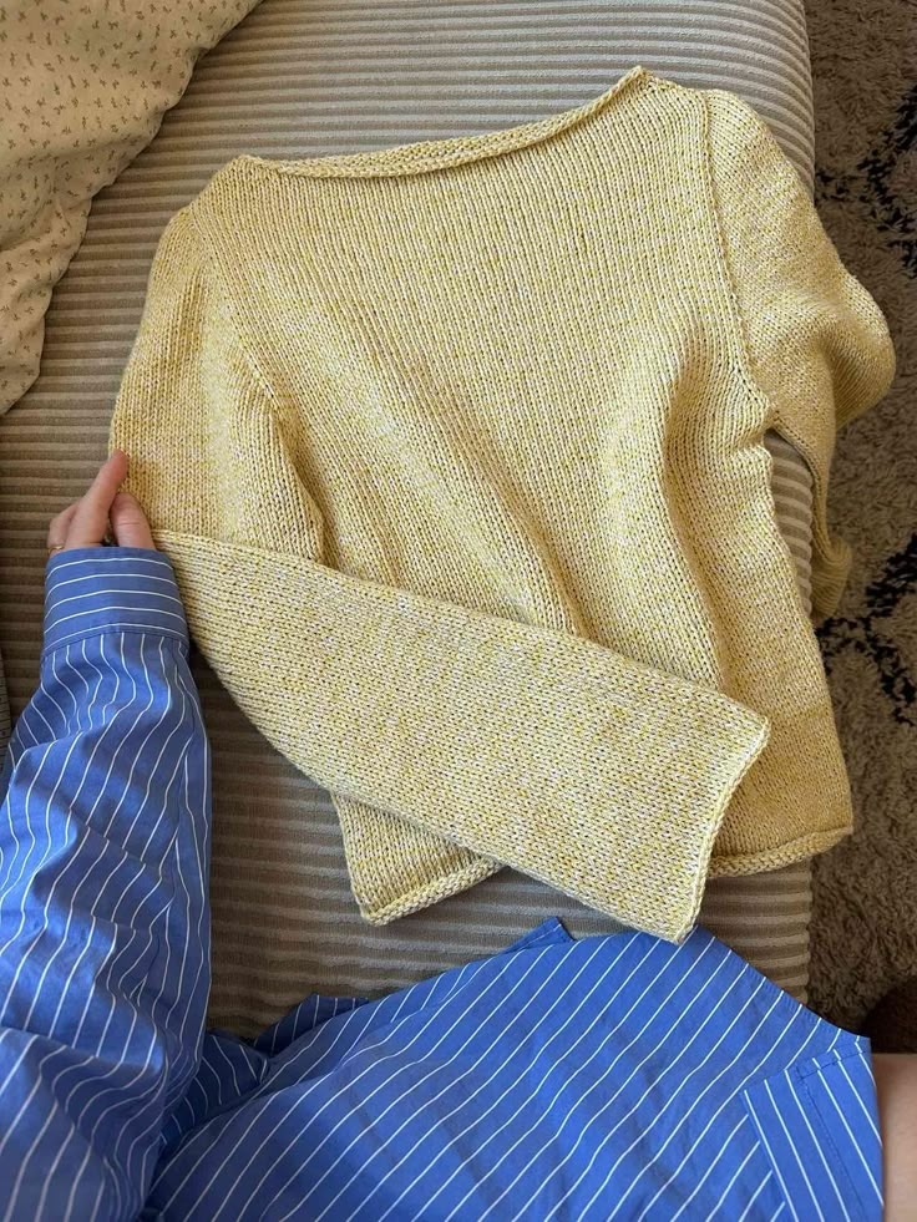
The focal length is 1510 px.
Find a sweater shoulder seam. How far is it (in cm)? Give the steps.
Pixel: (728, 267)
Edges: (698, 90), (765, 429)
Span in pixels = sqrt((765 - 698)^2 + (429 - 90)^2) = 346 px
Actual span ≈ 20.4 cm
Depth = focal length * actual span / span in pixels = 1510 * 20.4 / 346 = 89.0 cm
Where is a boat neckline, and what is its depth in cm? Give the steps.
Pixel: (447, 146)
Edges: (231, 165), (668, 82)
Span in pixels = sqrt((668 - 231)^2 + (165 - 82)^2) = 445 px
Actual span ≈ 27.8 cm
Depth = focal length * actual span / span in pixels = 1510 * 27.8 / 445 = 94.3 cm
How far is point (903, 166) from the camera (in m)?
1.24
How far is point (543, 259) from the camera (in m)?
0.92
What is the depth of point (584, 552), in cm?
88.0
